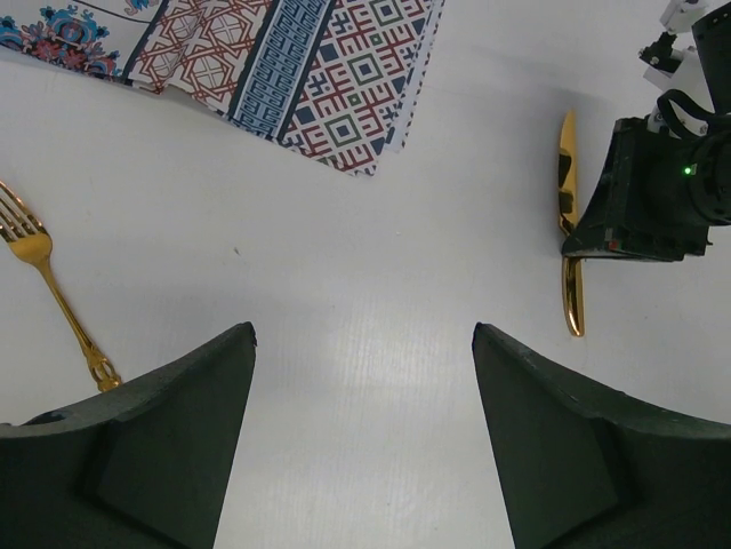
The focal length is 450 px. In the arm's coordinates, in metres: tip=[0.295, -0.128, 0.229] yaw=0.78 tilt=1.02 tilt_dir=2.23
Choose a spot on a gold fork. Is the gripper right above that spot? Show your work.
Gold fork: at (24, 233)
Going straight down, the gripper lands at: (315, 335)
Error right in the picture ≈ -0.215 m
Error up in the picture ≈ 0.072 m
Picture right, in the arm's axes = (cos(yaw), sin(yaw)) = (cos(0.78), sin(0.78)) = (0.711, 0.703)
Picture up, in the arm's axes = (-sin(yaw), cos(yaw)) = (-0.703, 0.711)
Move = error right · picture right + error up · picture up = -0.215 · (0.711, 0.703) + 0.072 · (-0.703, 0.711) = (-0.203, -0.100) m
Target = tip + move = (0.295, -0.128) + (-0.203, -0.100) = (0.092, -0.228) m
Distance to move = √((-0.203)² + (-0.100)²) = 0.226 m
Lined up (within 0.02 m)? 0.226 ≥ 0.02, so no
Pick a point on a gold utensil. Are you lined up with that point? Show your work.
Gold utensil: at (572, 277)
Going straight down, the gripper lands at: (315, 335)
Error right in the picture ≈ 0.234 m
Error up in the picture ≈ 0.052 m
Picture right, in the arm's axes = (cos(yaw), sin(yaw)) = (cos(0.78), sin(0.78)) = (0.711, 0.703)
Picture up, in the arm's axes = (-sin(yaw), cos(yaw)) = (-0.703, 0.711)
Move = error right · picture right + error up · picture up = 0.234 · (0.711, 0.703) + 0.052 · (-0.703, 0.711) = (0.130, 0.201) m
Target = tip + move = (0.295, -0.128) + (0.130, 0.201) = (0.425, 0.073) m
Distance to move = √(0.130² + 0.201²) = 0.239 m
Lined up (within 0.02 m)? 0.239 ≥ 0.02, so no
